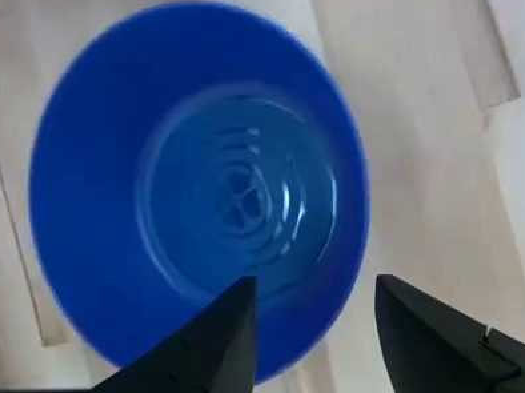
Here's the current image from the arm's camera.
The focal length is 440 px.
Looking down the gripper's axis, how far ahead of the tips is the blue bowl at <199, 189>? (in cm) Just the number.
8.0
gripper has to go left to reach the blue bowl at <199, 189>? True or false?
true
